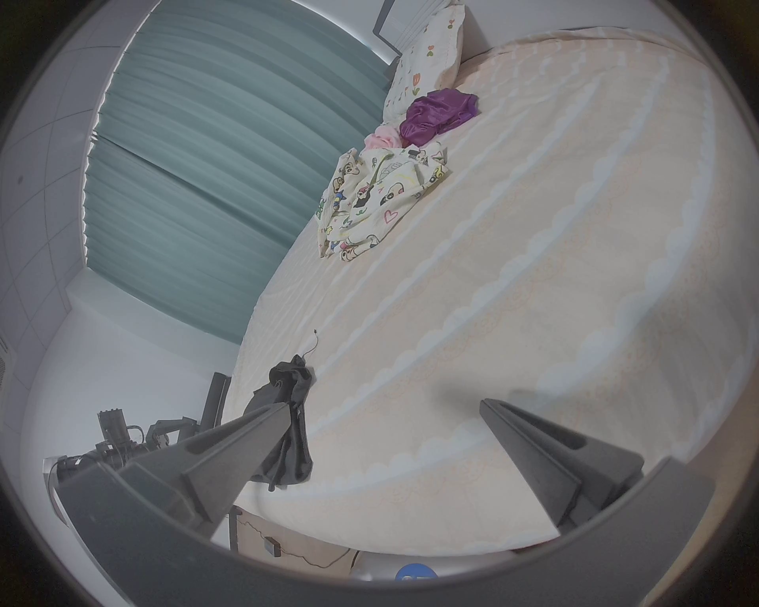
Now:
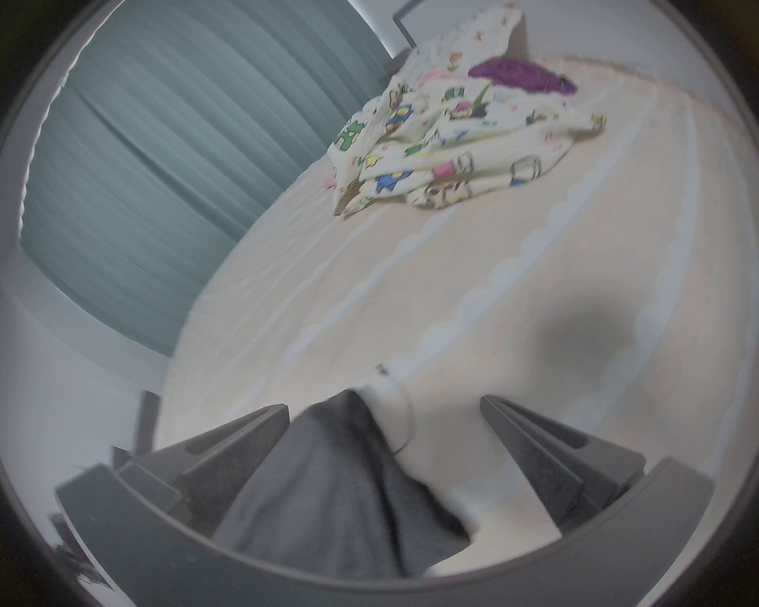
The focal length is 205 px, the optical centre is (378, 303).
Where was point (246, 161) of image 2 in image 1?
[284, 183]
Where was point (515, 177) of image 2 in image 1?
[370, 243]
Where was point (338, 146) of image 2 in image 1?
[317, 216]
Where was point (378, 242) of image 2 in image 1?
[330, 277]
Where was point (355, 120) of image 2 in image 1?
[323, 198]
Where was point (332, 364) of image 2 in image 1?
[308, 330]
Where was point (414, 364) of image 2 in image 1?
[322, 329]
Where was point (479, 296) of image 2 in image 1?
[339, 305]
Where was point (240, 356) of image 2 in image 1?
[283, 332]
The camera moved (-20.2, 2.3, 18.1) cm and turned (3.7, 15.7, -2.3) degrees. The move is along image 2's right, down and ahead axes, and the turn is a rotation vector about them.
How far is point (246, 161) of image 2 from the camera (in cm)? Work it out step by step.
Match in image 1: (284, 183)
Lens distortion: too large to triangulate
Depth by eye ~ 98.8 cm
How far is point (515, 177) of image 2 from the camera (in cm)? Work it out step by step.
Match in image 1: (370, 243)
Lens distortion: too large to triangulate
Depth by eye ~ 12.6 cm
